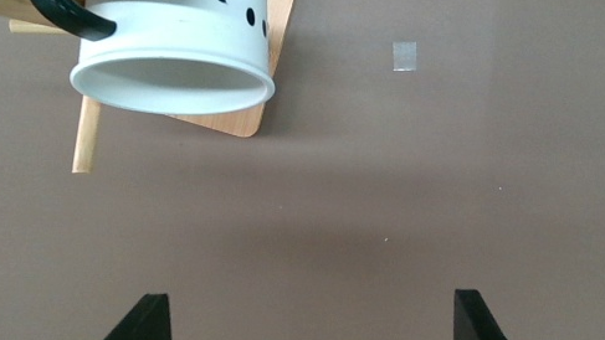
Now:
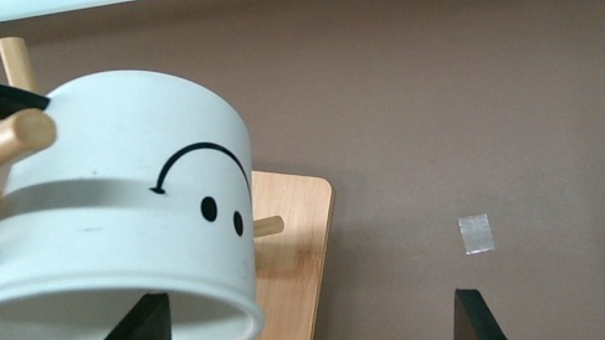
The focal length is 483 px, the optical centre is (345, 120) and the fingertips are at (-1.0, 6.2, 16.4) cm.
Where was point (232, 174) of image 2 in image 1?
out of view
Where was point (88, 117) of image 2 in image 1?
out of view
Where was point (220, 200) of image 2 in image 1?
[256, 11]
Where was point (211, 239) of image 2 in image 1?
[252, 37]
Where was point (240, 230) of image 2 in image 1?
[265, 33]
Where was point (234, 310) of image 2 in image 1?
[260, 84]
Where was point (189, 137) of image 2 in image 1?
out of view
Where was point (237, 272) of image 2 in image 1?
[264, 61]
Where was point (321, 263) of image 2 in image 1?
[276, 58]
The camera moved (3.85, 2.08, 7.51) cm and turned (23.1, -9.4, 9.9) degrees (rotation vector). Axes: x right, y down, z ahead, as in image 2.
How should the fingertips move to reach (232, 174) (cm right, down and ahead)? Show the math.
Match in image 1: out of view, so can't triangulate
Depth ~ 17.8 cm
Right of the camera = (x - centre x) * depth / focal length = (232 - 345) * 17.8 / 483 = -4.2 cm
Down from the camera = (y - centre y) * depth / focal length = (174 - 120) * 17.8 / 483 = 2.0 cm
From the fingertips = (right, down, depth) - fingertips = (-4.2, 2.0, 17.8) - (-1.0, 6.2, 16.4) = (-3.2, -4.2, 1.4) cm
Would closing now pinch that exact spot? no
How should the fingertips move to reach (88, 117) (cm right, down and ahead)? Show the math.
Match in image 1: out of view, so can't triangulate
Depth ~ 16.1 cm
Right of the camera = (x - centre x) * depth / focal length = (88 - 345) * 16.1 / 483 = -8.6 cm
Down from the camera = (y - centre y) * depth / focal length = (117 - 120) * 16.1 / 483 = -0.1 cm
From the fingertips = (right, down, depth) - fingertips = (-8.6, -0.1, 16.1) - (-1.0, 6.2, 16.4) = (-7.6, -6.3, -0.3) cm
Would closing now pinch that exact spot? no
